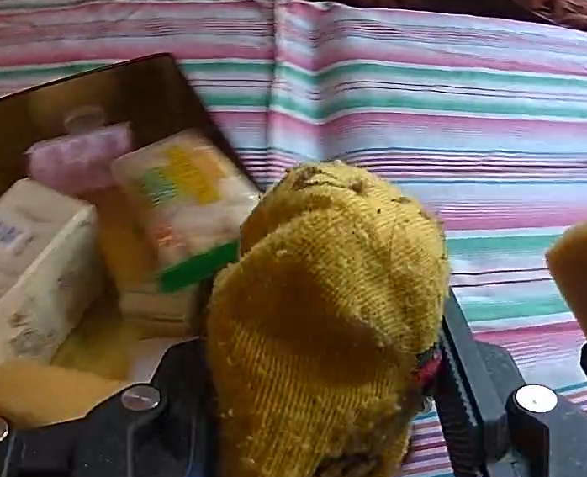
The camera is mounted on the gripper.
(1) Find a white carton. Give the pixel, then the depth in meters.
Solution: (10, 290), 0.19 metres
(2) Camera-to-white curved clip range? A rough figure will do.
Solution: Not in view
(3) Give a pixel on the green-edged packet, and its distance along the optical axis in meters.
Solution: (178, 197), 0.22 metres
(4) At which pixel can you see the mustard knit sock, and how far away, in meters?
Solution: (331, 331), 0.08 metres
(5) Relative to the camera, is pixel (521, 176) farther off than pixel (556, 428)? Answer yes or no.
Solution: Yes
